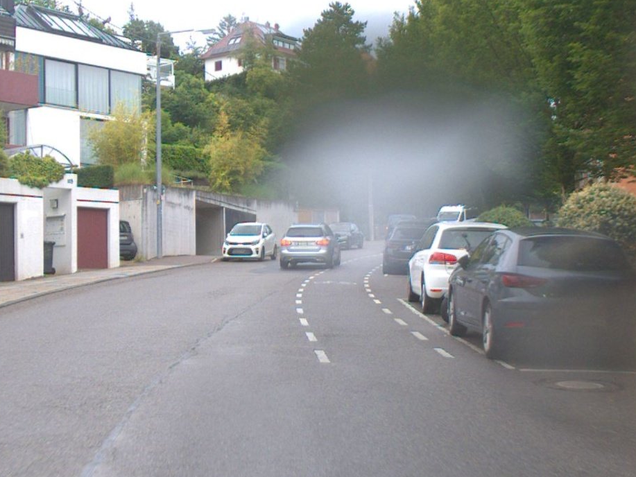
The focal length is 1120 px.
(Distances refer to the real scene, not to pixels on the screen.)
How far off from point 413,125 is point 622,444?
1168 inches

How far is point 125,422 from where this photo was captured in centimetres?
840

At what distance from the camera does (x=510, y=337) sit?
1234cm

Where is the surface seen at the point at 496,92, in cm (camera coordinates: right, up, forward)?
(328, 256, 2075)

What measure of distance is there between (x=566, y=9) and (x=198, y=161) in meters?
56.4

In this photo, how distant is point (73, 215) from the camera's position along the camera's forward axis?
34249mm

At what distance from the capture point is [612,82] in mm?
12575

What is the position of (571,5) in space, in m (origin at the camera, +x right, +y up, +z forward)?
(2.84, 2.50, 12.68)

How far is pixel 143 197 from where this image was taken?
143ft

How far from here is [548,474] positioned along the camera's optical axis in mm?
6988

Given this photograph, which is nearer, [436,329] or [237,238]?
[436,329]

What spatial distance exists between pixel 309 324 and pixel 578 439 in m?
8.24

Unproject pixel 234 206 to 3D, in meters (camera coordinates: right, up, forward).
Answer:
(-4.23, 1.55, 56.45)

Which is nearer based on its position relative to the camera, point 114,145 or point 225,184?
point 114,145

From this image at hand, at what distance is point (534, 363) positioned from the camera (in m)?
12.3

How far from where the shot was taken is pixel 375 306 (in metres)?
19.9

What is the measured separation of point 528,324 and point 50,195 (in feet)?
83.1

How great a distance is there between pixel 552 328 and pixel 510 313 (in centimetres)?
47

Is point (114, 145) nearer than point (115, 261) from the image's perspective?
No

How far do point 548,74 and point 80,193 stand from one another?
2673cm

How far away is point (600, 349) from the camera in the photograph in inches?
475

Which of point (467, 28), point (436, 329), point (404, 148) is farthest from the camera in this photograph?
point (404, 148)

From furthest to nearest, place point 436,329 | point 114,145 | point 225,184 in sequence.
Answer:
point 225,184 > point 114,145 > point 436,329
